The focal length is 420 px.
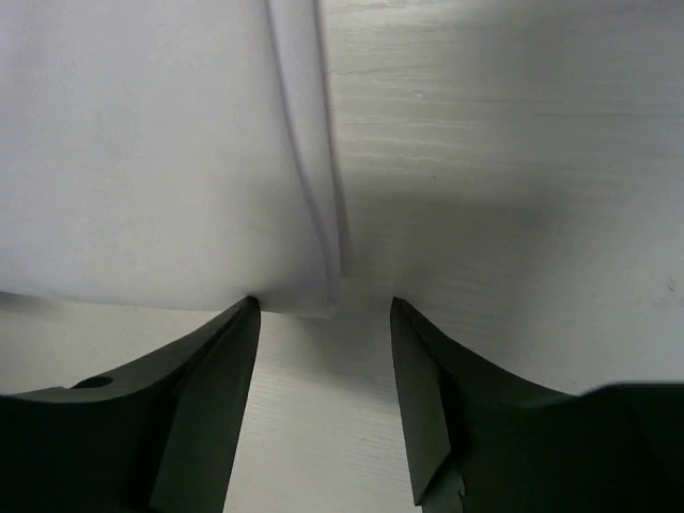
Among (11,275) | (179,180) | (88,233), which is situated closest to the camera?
(179,180)

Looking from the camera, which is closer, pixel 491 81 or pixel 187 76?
pixel 491 81

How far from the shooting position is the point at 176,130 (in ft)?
0.46

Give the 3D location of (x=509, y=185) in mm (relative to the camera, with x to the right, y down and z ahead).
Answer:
(46, -21, 115)

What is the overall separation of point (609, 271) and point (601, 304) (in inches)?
0.44

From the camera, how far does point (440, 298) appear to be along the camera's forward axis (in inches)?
5.52

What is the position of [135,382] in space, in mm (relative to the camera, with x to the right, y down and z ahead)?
(-37, 21, 75)

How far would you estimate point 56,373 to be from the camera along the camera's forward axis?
0.26 m

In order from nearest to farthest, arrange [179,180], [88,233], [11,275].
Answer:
[179,180]
[88,233]
[11,275]

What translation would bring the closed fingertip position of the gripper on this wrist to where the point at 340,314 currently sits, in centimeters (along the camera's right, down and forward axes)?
(0.6, 0.3, 0.9)

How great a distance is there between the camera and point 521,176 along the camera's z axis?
0.370ft

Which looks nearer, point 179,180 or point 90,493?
point 90,493

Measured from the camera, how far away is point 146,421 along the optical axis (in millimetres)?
66

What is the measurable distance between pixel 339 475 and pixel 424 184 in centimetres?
16.2

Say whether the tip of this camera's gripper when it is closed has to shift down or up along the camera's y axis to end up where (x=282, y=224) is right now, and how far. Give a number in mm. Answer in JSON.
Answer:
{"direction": "up", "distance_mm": 30}

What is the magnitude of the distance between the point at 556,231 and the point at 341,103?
71 millimetres

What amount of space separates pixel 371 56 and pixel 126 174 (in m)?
0.10

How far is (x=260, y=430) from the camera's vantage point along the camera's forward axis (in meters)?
0.21

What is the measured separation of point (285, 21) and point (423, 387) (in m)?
0.10

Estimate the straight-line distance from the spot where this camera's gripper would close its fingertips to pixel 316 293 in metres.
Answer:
0.009

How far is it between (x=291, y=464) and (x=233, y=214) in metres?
0.14

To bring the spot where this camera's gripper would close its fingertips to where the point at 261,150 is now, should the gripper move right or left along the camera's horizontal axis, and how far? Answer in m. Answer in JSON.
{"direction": "left", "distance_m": 0.020}

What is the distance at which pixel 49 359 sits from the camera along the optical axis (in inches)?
9.81

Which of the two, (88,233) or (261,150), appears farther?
(88,233)

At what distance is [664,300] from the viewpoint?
0.385 feet

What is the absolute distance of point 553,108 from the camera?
0.10 metres

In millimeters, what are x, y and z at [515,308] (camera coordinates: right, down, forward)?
(55, 14, 133)
